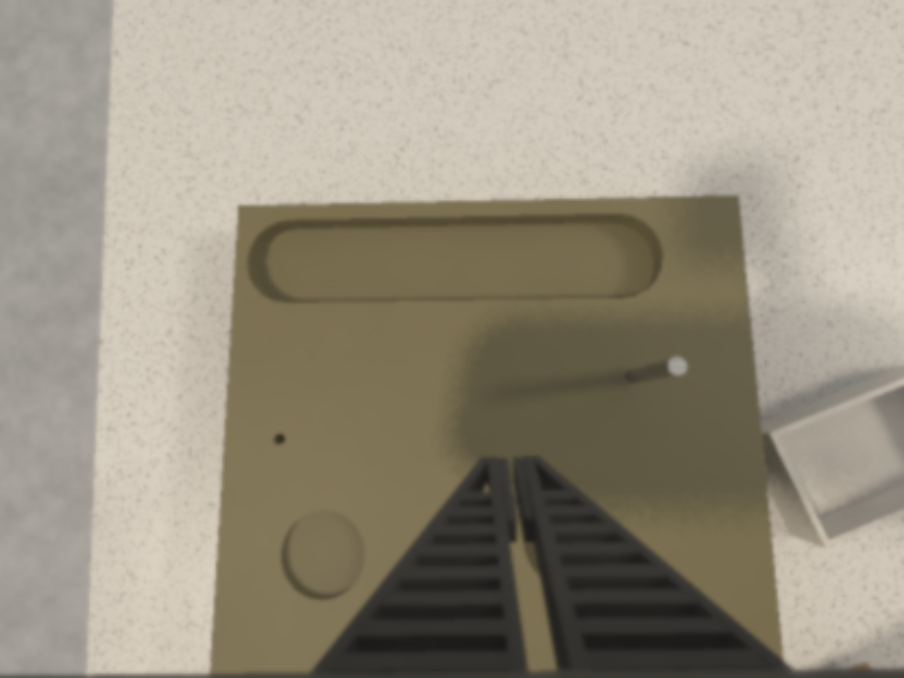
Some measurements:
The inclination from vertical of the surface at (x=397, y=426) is 90°.
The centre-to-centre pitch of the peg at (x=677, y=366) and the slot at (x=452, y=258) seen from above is 0.09 m.
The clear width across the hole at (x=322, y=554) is 0.03 m.
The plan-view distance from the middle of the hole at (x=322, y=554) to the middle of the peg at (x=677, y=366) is 0.14 m.
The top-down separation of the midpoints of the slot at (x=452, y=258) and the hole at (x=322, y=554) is 0.13 m.
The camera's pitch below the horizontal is 81°.
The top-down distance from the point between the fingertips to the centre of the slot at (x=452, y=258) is 0.08 m.
